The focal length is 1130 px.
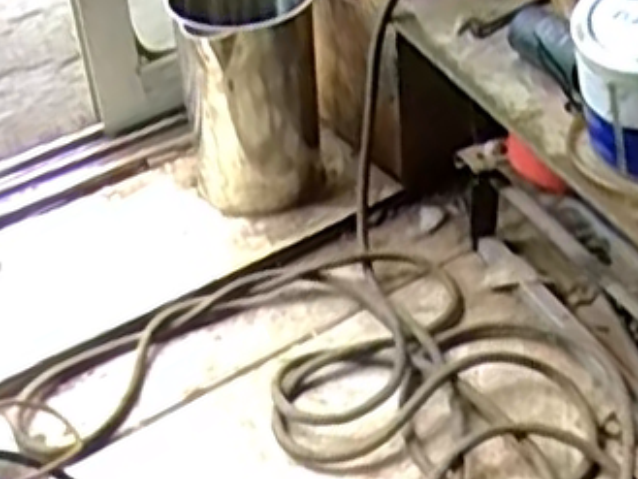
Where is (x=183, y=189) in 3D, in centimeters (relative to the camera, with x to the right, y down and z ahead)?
(-13.5, -5.0, 111.8)

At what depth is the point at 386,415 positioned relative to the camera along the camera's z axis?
2.865 ft

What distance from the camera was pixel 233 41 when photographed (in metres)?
0.948

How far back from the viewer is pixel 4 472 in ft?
2.601

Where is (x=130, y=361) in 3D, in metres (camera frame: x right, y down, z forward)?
(-0.157, 0.102, 0.947)

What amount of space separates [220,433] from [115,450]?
0.081 meters

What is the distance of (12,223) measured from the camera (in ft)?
3.459

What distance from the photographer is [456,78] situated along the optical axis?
863mm

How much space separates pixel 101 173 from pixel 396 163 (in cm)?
29.3

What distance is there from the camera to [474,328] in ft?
3.155

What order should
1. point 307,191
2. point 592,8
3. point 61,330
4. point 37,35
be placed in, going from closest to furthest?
1. point 592,8
2. point 61,330
3. point 307,191
4. point 37,35

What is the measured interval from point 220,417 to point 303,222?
231 millimetres

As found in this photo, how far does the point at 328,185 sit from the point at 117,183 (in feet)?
0.687

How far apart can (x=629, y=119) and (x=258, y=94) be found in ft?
1.305

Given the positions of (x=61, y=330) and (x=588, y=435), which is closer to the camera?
(x=588, y=435)

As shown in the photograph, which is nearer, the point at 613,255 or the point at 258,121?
the point at 613,255

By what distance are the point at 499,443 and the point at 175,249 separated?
356 millimetres

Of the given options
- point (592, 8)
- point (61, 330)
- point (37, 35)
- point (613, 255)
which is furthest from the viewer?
point (37, 35)

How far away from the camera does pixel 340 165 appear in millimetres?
1124

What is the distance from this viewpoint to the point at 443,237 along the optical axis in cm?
104.9

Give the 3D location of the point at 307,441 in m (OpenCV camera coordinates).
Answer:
(-0.009, 0.154, 0.869)

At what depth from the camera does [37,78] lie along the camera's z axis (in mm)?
1217

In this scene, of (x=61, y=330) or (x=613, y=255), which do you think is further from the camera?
(x=61, y=330)
